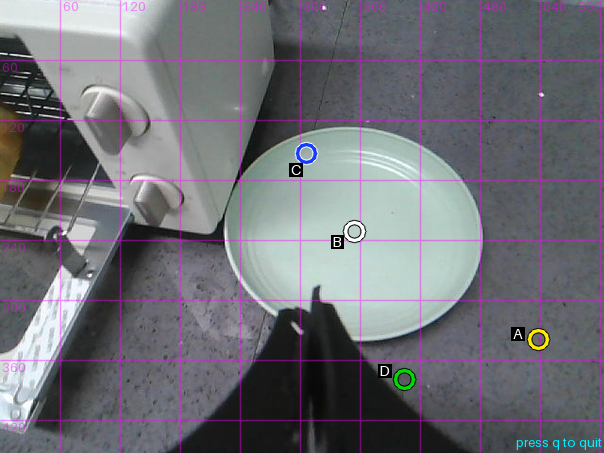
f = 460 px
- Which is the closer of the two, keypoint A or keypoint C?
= keypoint A
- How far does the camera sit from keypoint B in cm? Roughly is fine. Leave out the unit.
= 38
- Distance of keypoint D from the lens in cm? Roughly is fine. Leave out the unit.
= 32
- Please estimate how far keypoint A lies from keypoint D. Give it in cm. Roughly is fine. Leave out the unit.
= 10
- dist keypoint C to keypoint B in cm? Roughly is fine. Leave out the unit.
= 8
